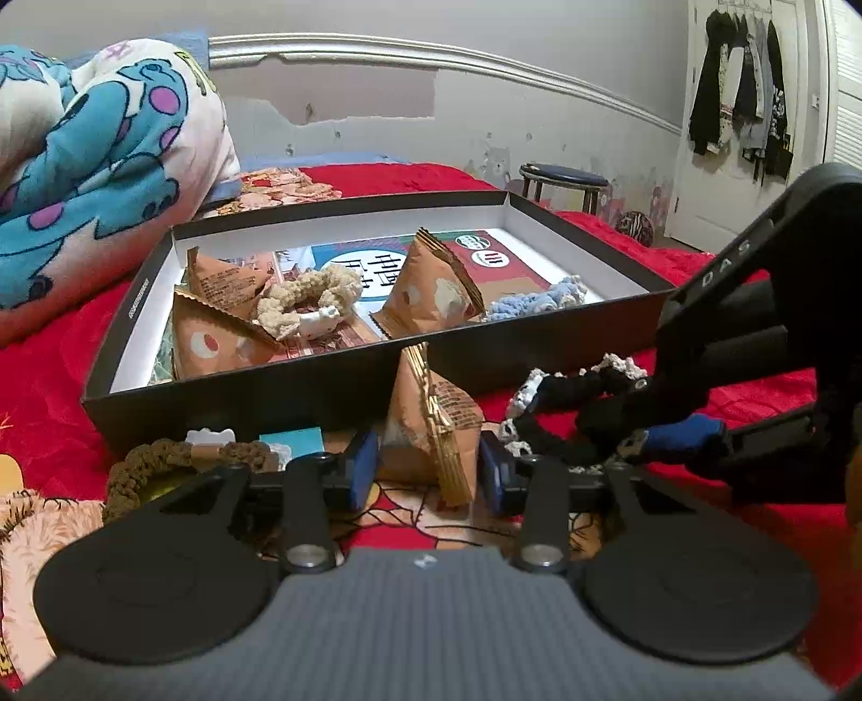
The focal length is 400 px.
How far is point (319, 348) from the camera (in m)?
0.206
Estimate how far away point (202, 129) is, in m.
0.313
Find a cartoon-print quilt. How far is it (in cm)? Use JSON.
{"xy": [136, 147], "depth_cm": 24.1}
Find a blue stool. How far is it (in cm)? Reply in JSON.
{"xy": [558, 176], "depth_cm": 111.0}
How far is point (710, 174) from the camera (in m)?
2.033
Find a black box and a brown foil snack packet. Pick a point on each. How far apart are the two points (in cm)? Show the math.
Black box: pixel (333, 390), depth ≈ 15.3 cm
Brown foil snack packet: pixel (432, 422), depth ≈ 12.6 cm
Gap in the image plane ≈ 3.8 cm
Depth gap = 15.3 − 12.6 = 2.7 cm
Straight-line distance = √(gap in the image plane² + depth gap²) = √(3.8² + 2.7²) = 4.7 cm
